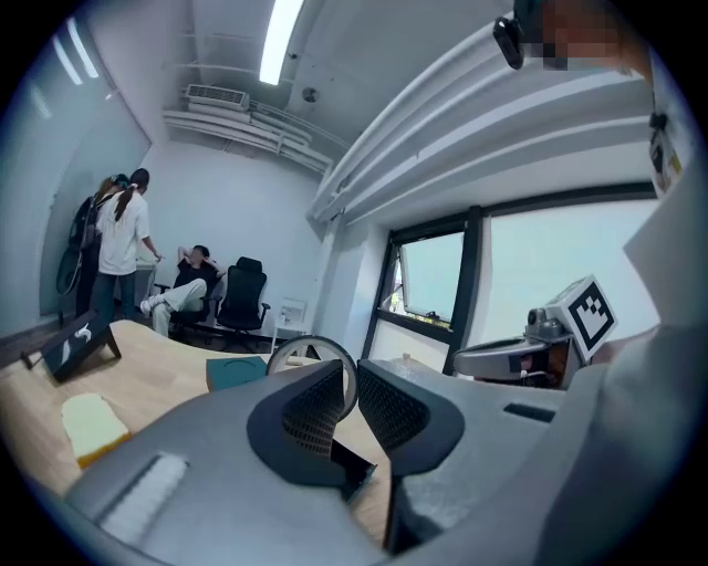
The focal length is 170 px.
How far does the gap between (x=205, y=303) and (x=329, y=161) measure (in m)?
2.451

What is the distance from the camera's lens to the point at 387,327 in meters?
1.615

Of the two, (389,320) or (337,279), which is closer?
(389,320)

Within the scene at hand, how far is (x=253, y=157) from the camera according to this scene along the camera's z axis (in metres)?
2.038

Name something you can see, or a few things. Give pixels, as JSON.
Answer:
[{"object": "thin ring", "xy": [310, 339]}]

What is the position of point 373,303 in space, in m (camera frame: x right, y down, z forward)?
(0.217, 0.248, 1.759)

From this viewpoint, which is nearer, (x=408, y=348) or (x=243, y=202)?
(x=408, y=348)

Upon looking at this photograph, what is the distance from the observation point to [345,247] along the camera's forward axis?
7.196 feet

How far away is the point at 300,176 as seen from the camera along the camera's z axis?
2.417 meters

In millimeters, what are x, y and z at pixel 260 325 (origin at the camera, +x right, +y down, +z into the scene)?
(-1085, 533, 1778)

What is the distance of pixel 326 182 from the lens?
1.533 m

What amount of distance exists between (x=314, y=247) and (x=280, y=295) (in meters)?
0.933

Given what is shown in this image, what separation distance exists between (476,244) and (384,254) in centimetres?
98.2

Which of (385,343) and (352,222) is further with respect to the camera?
(352,222)

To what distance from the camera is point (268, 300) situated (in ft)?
7.543

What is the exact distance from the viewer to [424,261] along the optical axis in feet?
5.237

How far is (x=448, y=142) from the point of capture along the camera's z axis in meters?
0.779

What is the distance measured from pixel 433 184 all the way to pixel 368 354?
1.698m
